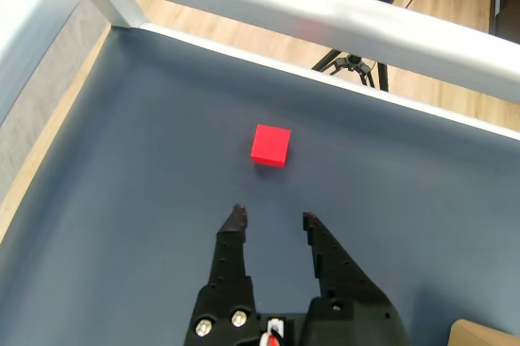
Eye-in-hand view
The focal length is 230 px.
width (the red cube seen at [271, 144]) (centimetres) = 3.2
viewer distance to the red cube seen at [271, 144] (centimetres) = 21.1
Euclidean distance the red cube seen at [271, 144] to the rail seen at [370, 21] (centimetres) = 12.0
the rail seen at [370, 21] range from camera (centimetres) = 16.0
